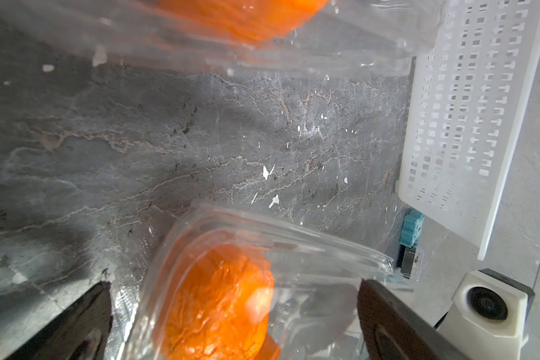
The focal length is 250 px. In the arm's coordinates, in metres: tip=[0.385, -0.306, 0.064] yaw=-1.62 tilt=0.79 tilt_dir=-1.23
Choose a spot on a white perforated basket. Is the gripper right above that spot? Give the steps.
White perforated basket: pixel (475, 75)
Where the gripper would land: (219, 285)
Error right in the image: about 0.316 m
Error up in the image: about 0.096 m
Image right, in the arm's axes = (cos(yaw), sin(yaw)) = (cos(-1.62), sin(-1.62)) = (-0.049, -0.999)
Image up, in the arm's axes = (-sin(yaw), cos(yaw)) = (0.999, -0.049)
Move = error right * image right + error up * image up = 0.316 * (-0.049, -0.999) + 0.096 * (0.999, -0.049) = (0.080, -0.320) m
New position = tip + move = (0.385, -0.306) + (0.080, -0.320) = (0.465, -0.626) m
Length of the move = sqrt(0.080^2 + (-0.320)^2) = 0.330 m
Lined up (within 0.02 m)? 0.330 >= 0.02, so no
